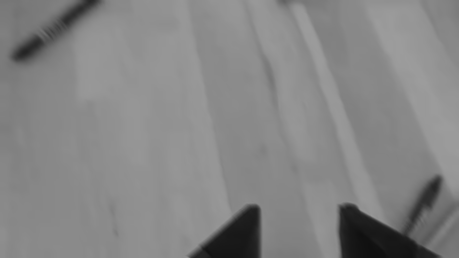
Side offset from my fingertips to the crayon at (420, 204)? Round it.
8 cm to the right
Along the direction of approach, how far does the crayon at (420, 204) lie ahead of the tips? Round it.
approximately 9 cm
